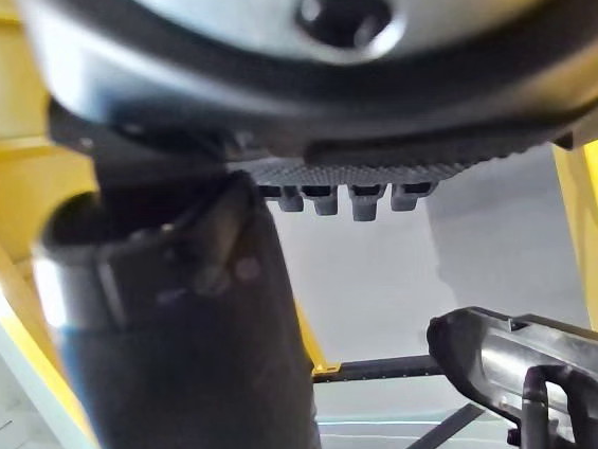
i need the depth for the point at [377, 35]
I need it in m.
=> 0.050 metres
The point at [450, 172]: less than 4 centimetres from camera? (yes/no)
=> no
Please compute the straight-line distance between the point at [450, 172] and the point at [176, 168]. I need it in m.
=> 0.059 metres
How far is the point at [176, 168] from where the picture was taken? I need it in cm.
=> 5.9 centimetres
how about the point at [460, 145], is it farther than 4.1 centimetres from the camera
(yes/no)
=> yes
